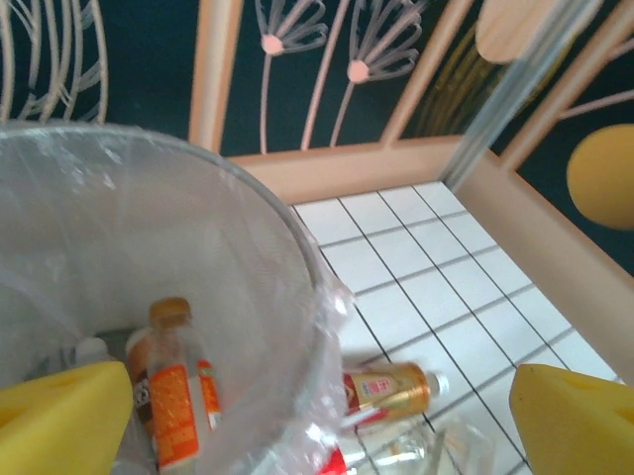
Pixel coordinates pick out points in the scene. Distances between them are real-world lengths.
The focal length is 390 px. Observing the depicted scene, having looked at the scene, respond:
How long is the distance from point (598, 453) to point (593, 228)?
2.609 ft

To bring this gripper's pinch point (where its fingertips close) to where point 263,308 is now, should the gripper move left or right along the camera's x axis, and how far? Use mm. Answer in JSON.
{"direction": "left", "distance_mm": 43}

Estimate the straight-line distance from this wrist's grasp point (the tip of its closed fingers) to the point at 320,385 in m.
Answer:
0.110

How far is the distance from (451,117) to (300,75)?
1.247ft

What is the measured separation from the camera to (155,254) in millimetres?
337

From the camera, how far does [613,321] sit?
71.2 centimetres

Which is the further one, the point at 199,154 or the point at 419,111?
the point at 419,111

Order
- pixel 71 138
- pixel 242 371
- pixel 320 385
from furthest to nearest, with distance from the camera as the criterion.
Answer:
pixel 242 371
pixel 71 138
pixel 320 385

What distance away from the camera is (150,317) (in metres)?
0.398

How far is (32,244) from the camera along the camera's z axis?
0.947 ft

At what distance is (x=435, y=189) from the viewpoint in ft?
2.857

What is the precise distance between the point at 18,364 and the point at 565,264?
86.1 cm

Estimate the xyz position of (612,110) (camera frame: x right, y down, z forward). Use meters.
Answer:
(0.502, -0.219, 0.654)

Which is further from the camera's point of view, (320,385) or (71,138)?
(71,138)

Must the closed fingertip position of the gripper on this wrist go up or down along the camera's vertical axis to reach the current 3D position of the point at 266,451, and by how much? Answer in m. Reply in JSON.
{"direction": "down", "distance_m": 0.058}

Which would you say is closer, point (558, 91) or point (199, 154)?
point (199, 154)

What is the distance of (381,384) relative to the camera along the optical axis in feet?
1.474

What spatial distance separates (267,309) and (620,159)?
0.686m

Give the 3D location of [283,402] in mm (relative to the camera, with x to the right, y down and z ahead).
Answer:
(-15, 80, 192)

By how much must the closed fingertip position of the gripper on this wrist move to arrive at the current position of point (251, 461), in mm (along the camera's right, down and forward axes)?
(-29, 60, 72)

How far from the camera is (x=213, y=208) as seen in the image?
0.993 feet

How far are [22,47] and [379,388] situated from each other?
1.588ft

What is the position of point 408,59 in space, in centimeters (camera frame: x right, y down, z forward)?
(14.1, -27.1, 58.7)

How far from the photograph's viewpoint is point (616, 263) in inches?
27.25

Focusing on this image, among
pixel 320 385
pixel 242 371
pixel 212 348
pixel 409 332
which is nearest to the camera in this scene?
pixel 320 385

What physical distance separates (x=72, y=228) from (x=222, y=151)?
0.897 feet

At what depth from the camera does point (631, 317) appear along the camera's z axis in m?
0.688
